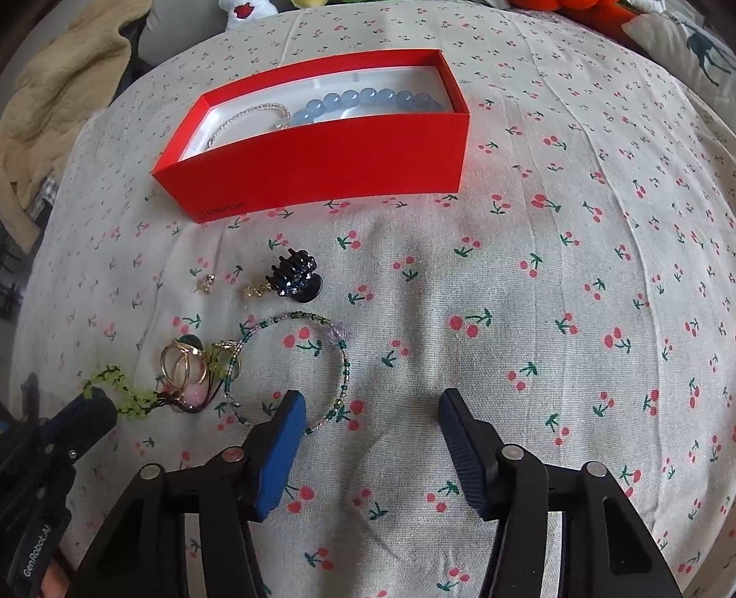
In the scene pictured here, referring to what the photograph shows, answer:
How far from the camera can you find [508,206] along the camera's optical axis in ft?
0.488

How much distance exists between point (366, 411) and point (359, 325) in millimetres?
38

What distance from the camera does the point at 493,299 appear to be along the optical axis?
4.98 inches

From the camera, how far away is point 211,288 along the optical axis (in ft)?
0.511

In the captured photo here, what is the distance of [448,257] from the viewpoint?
13.8 centimetres

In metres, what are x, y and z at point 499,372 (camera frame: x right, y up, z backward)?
(0.055, -0.030, -0.114)

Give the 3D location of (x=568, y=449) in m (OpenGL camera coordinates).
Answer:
(0.085, -0.062, -0.093)

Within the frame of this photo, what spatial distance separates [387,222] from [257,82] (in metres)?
0.150

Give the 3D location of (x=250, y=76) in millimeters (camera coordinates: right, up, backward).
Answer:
(-85, 162, -160)

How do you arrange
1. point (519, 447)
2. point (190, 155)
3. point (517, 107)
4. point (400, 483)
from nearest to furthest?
point (519, 447) < point (400, 483) < point (190, 155) < point (517, 107)

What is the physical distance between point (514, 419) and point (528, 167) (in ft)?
0.499

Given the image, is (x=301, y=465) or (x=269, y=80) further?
(x=269, y=80)

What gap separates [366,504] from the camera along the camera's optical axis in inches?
3.77

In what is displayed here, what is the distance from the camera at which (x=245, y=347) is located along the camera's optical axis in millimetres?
138

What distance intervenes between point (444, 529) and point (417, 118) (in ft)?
0.561

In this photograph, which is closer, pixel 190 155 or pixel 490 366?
pixel 490 366

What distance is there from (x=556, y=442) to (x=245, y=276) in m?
0.173

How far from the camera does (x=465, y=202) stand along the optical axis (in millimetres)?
155

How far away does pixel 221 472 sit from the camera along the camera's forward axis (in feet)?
0.211

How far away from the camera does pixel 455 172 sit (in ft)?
0.479

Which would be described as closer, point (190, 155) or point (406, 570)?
point (406, 570)

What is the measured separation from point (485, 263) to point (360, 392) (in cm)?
8.2

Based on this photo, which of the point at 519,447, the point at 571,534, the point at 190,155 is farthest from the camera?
the point at 190,155
